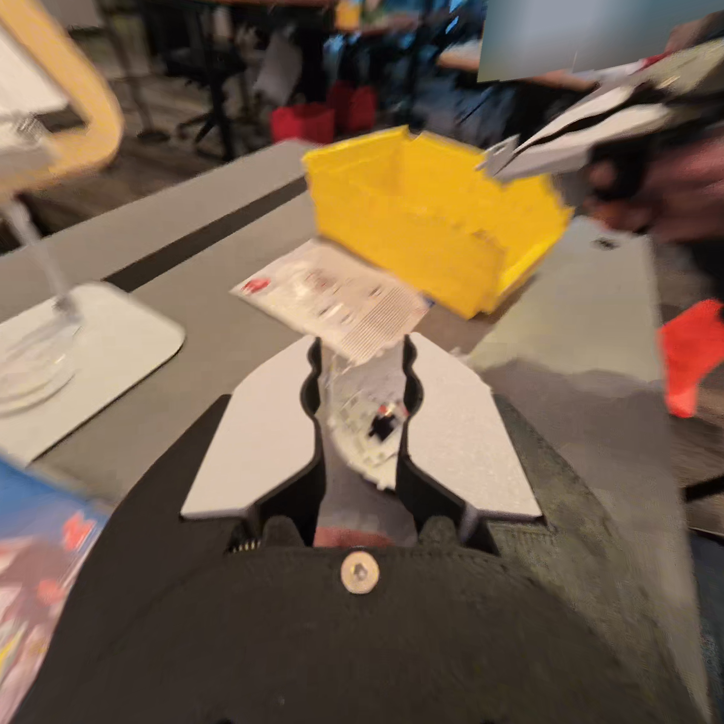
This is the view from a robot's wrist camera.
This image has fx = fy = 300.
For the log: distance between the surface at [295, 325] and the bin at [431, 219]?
~7 inches
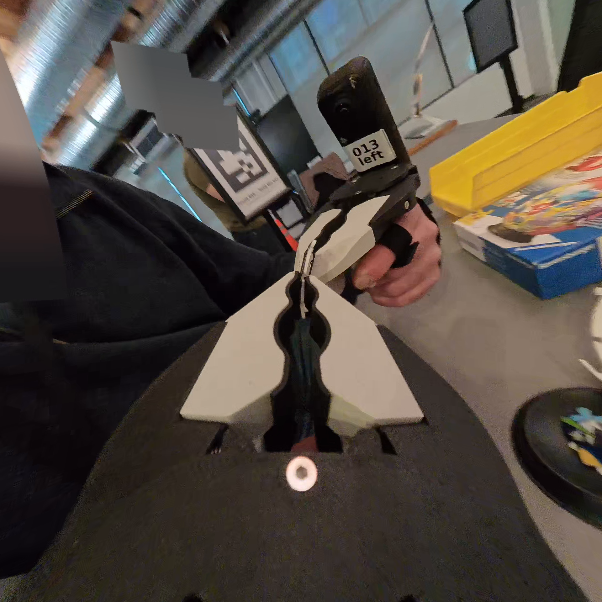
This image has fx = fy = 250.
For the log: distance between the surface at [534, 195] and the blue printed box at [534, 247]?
~5 inches
